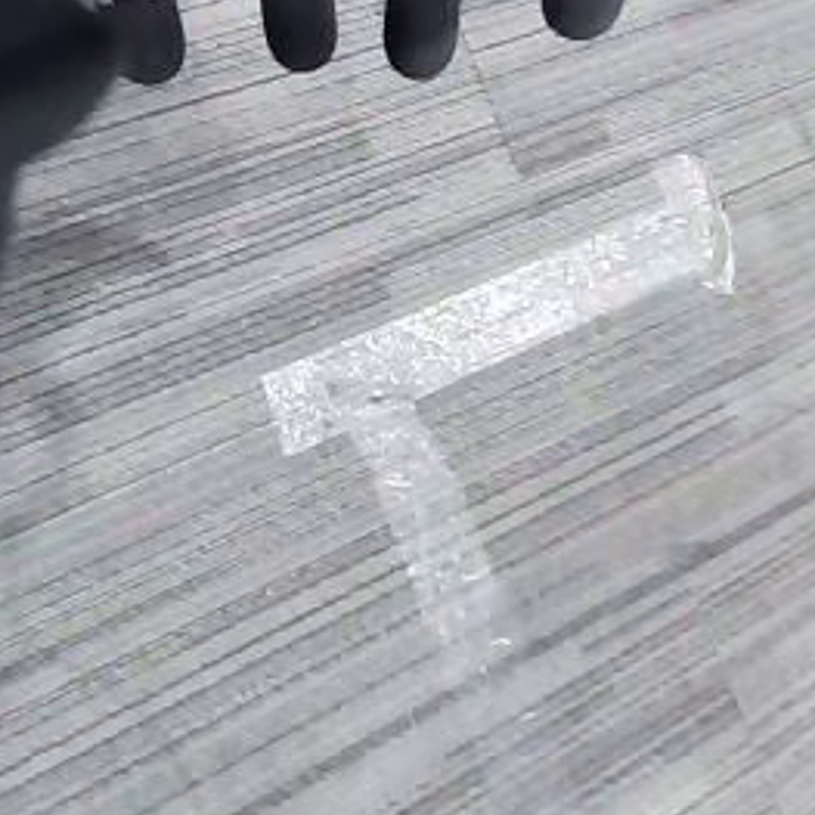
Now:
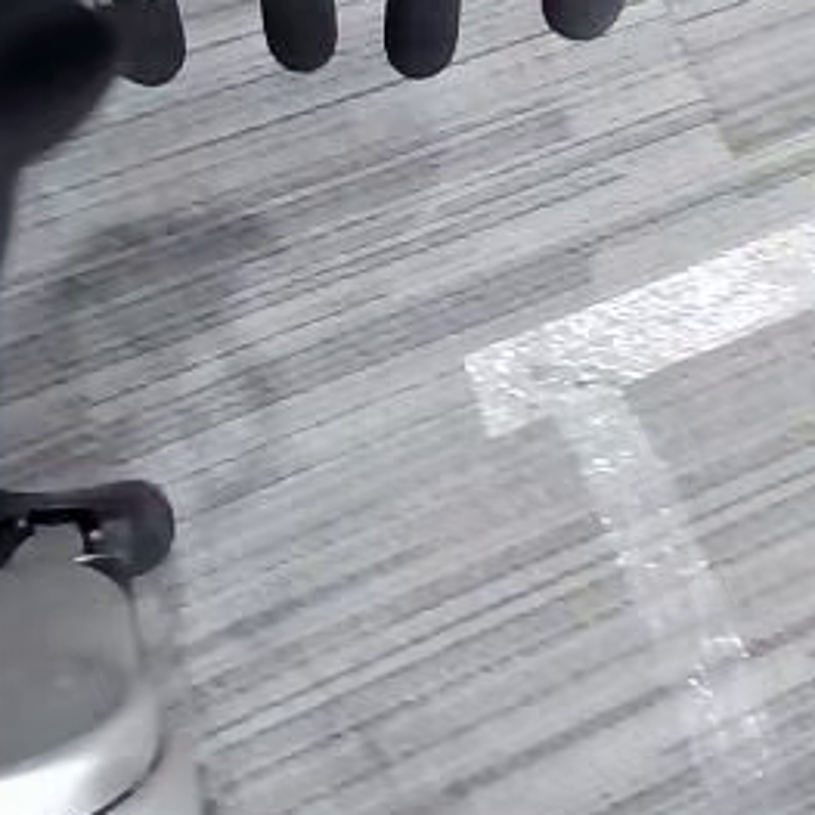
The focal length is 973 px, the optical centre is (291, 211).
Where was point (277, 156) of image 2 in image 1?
[74, 173]
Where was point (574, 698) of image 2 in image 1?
[365, 710]
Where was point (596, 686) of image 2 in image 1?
[386, 696]
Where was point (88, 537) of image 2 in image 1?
out of view
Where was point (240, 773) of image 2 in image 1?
out of view
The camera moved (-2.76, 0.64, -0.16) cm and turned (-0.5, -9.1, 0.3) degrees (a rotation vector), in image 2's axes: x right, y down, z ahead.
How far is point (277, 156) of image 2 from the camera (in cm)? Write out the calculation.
In image 1: (74, 173)
Lens distortion: small
With the camera's turn undone = (74, 173) rotated by (0.5, 9.1, -0.3) degrees = (232, 166)
Disparity in x = 232 - 277 = -45 px
Pixels from centre = 232 - 291 = -59 px
Depth = (focal length * move right - pixels from centre * move ahead) / disparity = (973 * (-2.76) - (-59) * (-0.16)) / (-45) = (-2685.48 - 9.44) / (-45) = -2694.92 / (-45) = 59.9 cm
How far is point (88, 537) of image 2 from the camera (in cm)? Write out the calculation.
In image 1: out of view, so can't triangulate
Estimated depth: about 49.7 cm
